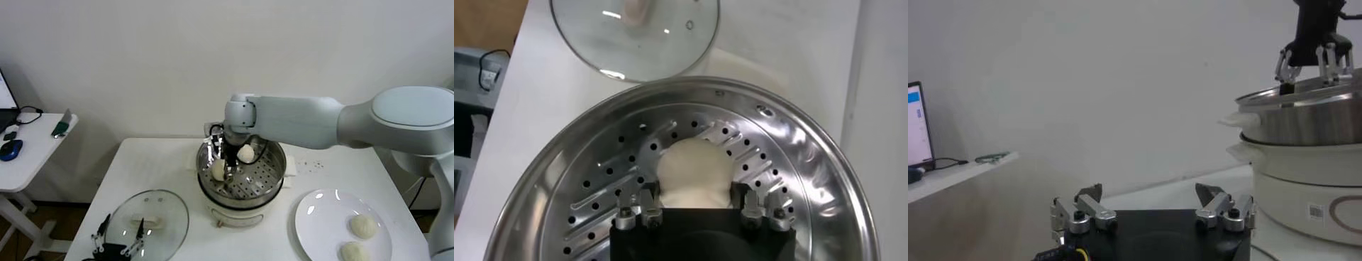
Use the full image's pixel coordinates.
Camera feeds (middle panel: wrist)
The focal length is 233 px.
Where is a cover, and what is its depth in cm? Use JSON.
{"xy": [635, 43], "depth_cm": 39.2}
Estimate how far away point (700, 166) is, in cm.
21.8
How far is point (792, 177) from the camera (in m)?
0.250
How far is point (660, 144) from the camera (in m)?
0.241
